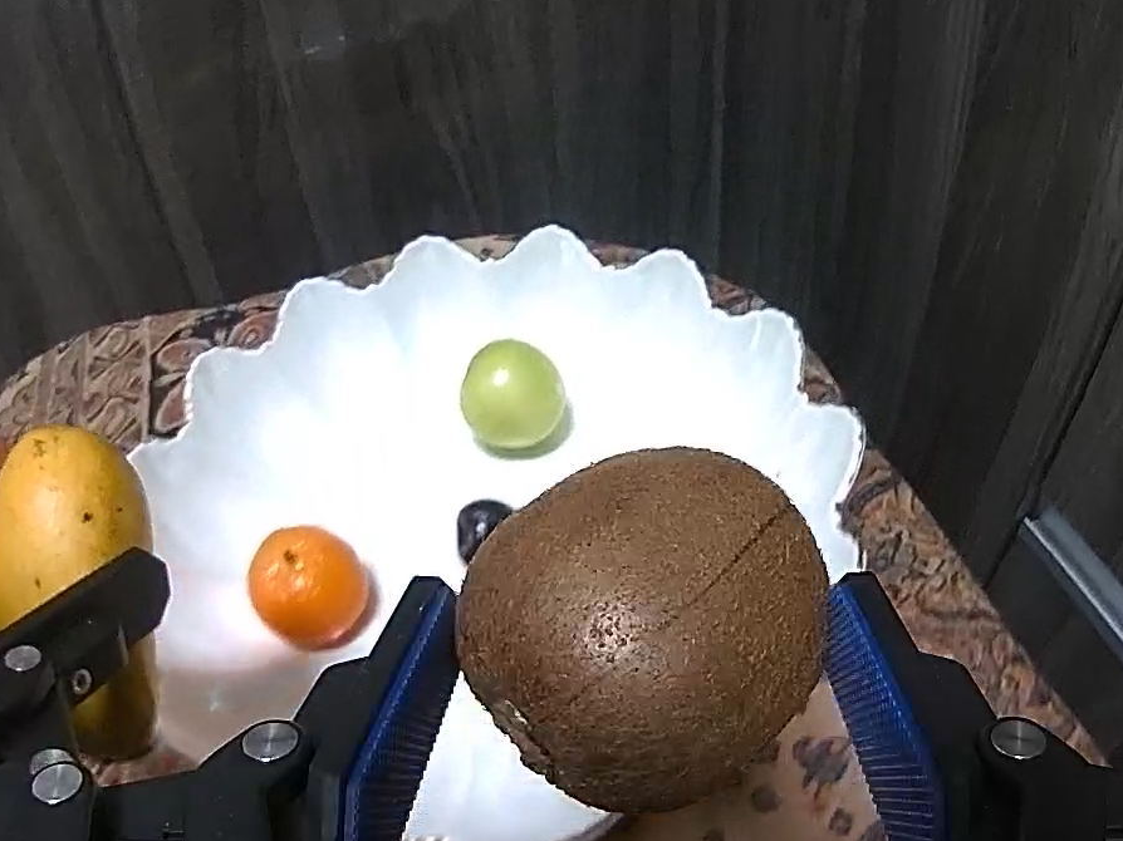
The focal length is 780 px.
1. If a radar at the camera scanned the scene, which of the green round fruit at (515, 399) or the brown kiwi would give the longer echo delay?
the green round fruit
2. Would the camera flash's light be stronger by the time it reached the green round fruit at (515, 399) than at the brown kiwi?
no
